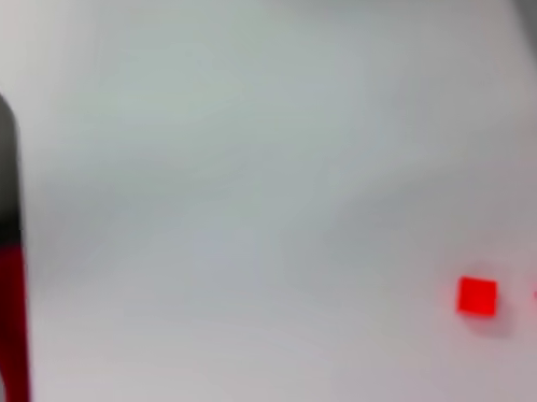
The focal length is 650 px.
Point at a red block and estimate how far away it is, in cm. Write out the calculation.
Location: (478, 293)
Edges: (475, 315), (479, 279)
Size in pixels = sqrt((479 - 475)^2 + (315 - 279)^2) = 36 px
Real size: about 1.6 cm
Depth = focal length * real size / size in pixels = 650 * 1.6 / 36 = 28.9 cm
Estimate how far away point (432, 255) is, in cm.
30.8
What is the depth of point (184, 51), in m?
0.37
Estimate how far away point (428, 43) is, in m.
0.34
